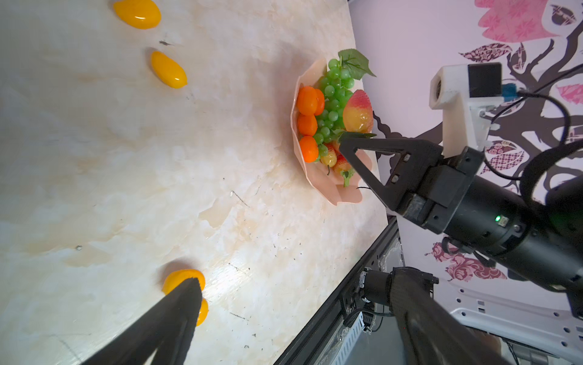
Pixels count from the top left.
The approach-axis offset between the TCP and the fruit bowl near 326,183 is 28.0 centimeters.
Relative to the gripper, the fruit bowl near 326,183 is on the right.
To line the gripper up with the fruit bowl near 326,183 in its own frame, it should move 6.4 centimeters to the right and 10.1 centimeters down.
